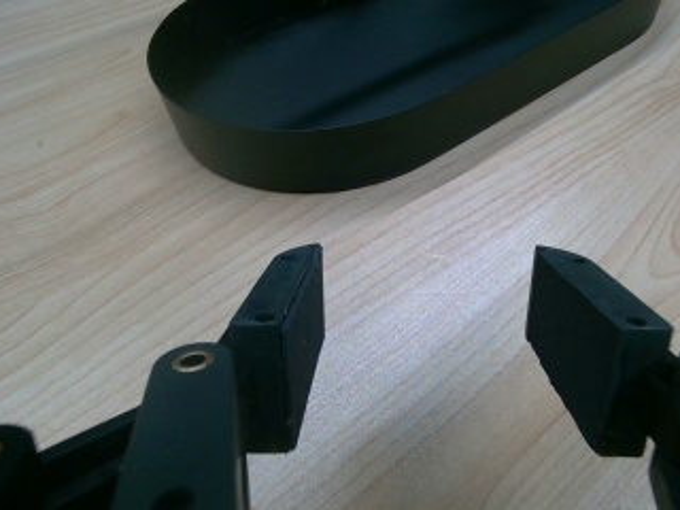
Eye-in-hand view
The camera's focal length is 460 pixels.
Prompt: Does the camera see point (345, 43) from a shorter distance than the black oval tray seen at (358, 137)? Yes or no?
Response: no

